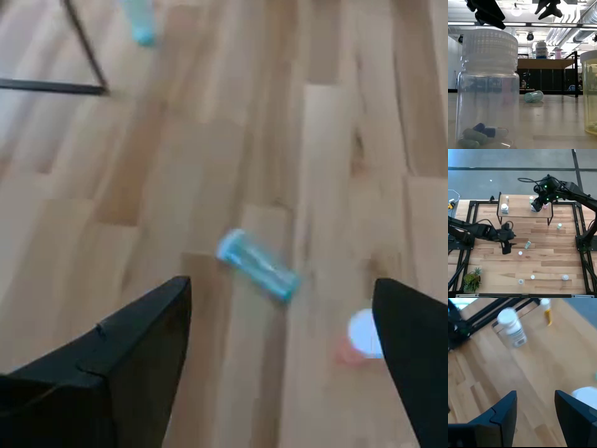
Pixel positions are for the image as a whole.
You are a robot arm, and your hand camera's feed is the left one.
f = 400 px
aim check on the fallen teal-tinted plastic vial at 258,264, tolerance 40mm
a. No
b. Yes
a
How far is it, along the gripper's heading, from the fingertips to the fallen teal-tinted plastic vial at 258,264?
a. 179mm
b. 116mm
a
